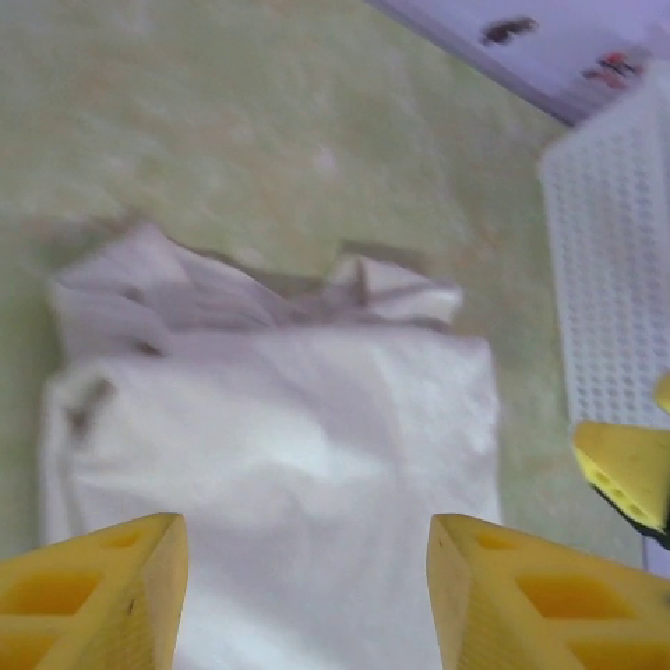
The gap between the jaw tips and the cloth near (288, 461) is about five inches.
